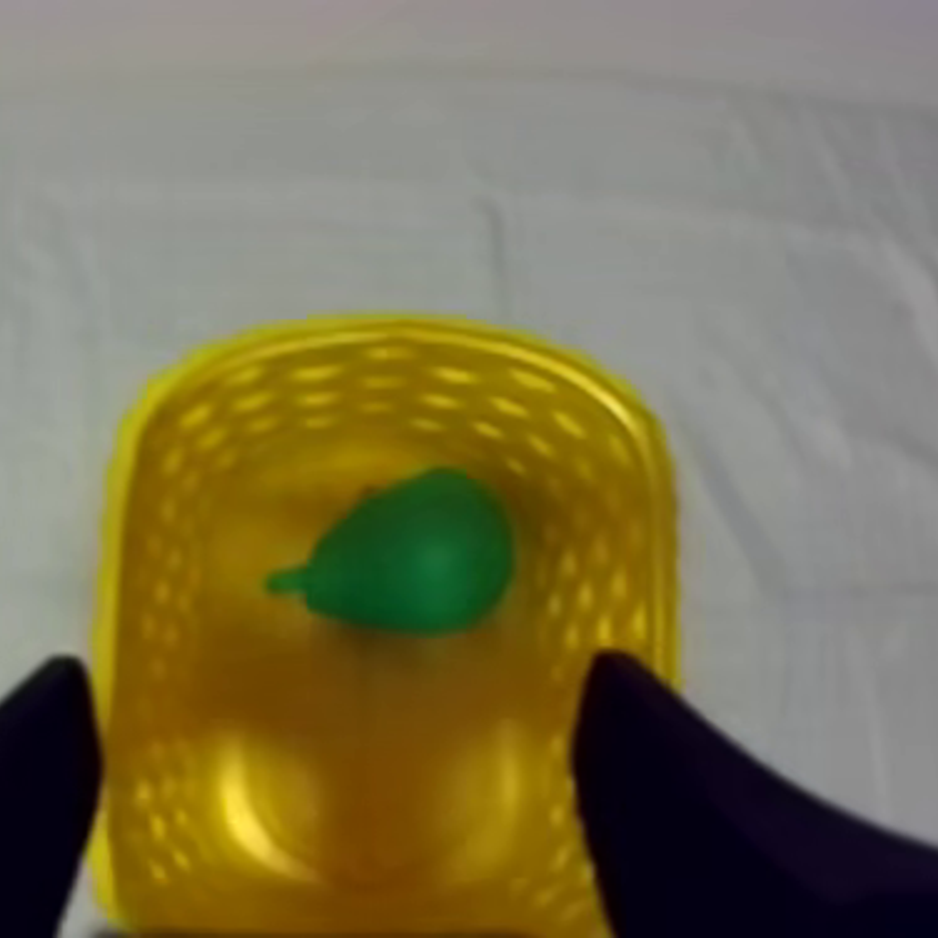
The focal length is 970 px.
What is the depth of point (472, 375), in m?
0.32
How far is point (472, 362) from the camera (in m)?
0.31
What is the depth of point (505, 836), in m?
0.36
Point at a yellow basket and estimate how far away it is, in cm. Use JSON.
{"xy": [338, 799], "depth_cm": 36.3}
